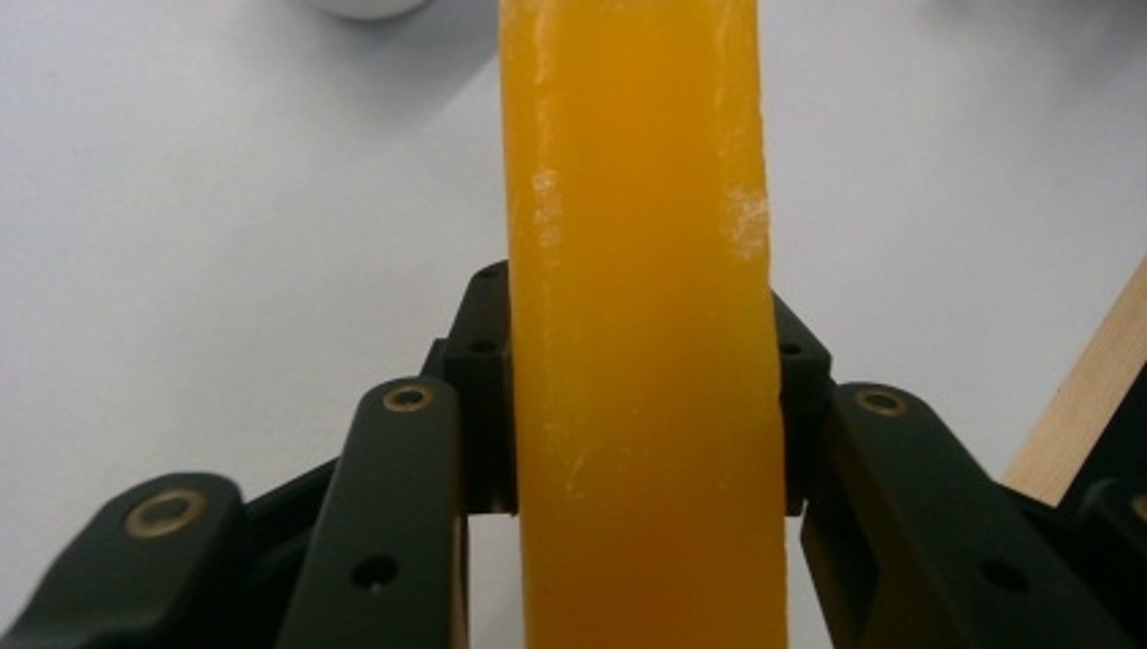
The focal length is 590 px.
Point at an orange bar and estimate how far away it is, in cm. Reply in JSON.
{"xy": [647, 374], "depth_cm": 7.4}
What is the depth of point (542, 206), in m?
0.07
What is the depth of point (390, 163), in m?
0.21
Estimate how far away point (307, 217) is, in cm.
20.5
